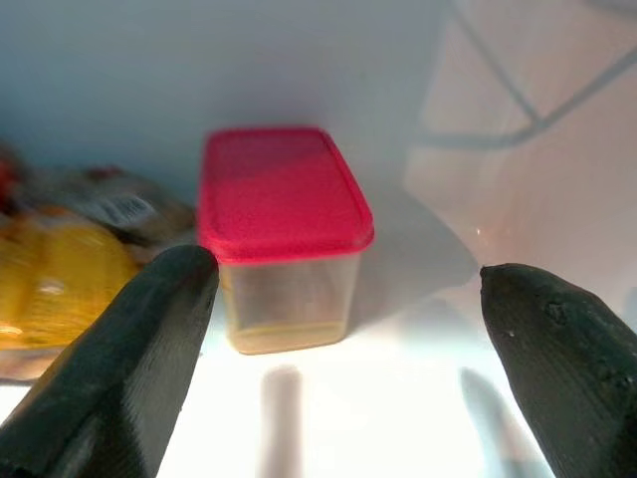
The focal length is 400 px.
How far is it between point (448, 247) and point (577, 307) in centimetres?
13.8

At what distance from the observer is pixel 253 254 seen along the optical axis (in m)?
0.132

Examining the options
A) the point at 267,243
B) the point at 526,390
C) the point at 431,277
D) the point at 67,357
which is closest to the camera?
the point at 67,357

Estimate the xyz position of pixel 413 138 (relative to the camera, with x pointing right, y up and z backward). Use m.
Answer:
(0.049, 0.049, -0.206)

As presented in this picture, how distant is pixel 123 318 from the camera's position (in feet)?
0.210

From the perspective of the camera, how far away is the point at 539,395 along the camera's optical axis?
0.248 feet

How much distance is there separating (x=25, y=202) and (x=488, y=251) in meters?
0.223

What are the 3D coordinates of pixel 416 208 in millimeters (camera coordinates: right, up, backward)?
(55, 14, -223)

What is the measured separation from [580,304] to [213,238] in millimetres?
103

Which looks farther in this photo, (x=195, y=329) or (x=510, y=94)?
(x=510, y=94)

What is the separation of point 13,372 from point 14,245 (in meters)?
0.047

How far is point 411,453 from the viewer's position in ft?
0.432

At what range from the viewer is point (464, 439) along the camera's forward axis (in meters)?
0.136

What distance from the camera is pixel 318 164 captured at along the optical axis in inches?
6.74

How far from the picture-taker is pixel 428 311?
0.175 meters

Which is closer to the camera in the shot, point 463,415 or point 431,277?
point 463,415

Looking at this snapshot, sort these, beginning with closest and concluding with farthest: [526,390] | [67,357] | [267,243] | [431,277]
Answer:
[67,357] → [526,390] → [267,243] → [431,277]

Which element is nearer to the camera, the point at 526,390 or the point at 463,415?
the point at 526,390

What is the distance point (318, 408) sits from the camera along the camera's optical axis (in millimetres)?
142

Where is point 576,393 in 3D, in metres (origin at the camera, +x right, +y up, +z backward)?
(0.043, -0.027, -0.066)

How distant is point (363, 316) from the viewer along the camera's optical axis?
172 mm

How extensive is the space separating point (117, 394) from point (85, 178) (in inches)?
6.65
